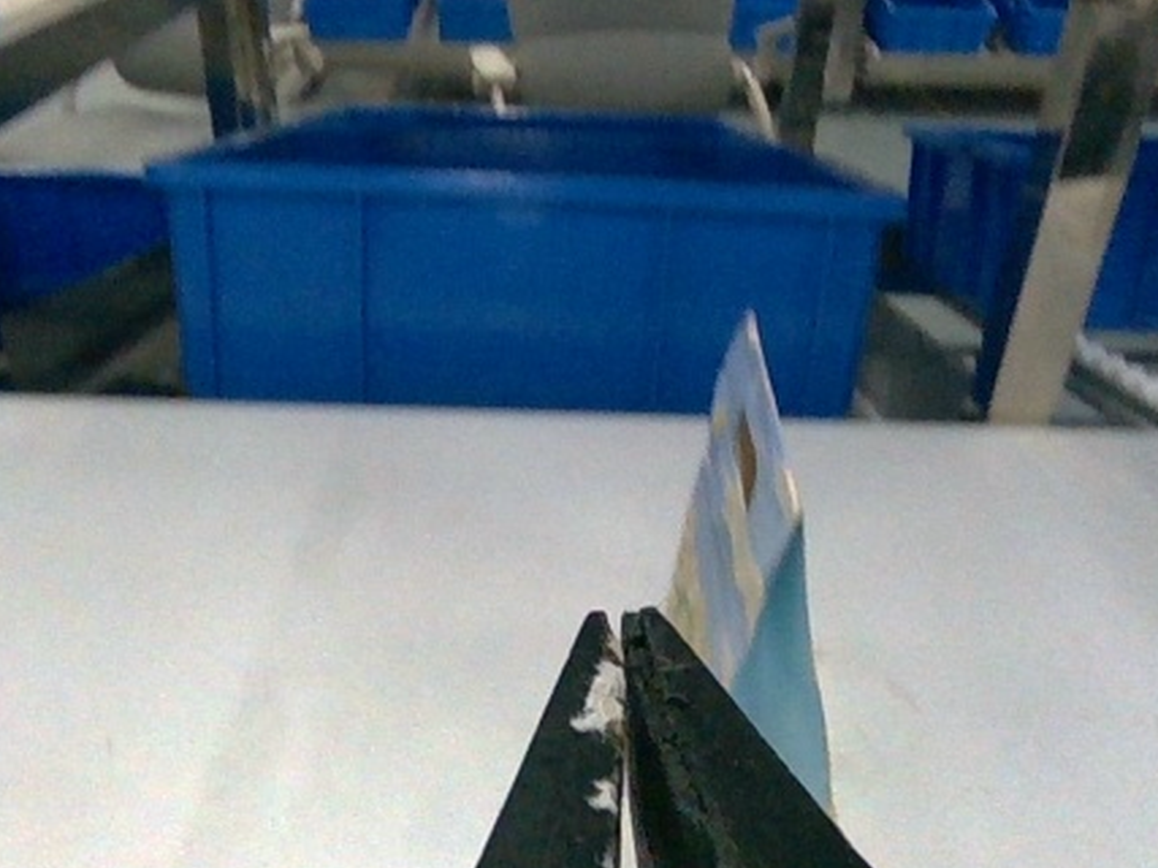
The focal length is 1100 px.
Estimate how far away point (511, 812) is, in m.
0.07
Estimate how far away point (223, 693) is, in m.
0.45
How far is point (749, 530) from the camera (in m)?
0.35
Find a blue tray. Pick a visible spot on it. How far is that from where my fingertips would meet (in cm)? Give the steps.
Where the fingertips would meet: pixel (618, 655), depth ≈ 10.0 cm
Blue tray: pixel (397, 253), depth ≈ 67.6 cm
Forward = object depth - fingertip depth = 67.6 - 10.0 = 57.6 cm
Right of the fingertips ≈ -8.7 cm
Down from the fingertips ≈ -11.9 cm
Total distance = sqrt(forward^2 + right^2 + down^2) = sqrt(57.6^2 + (-8.7)^2 + (-11.9)^2) = 59.5 cm
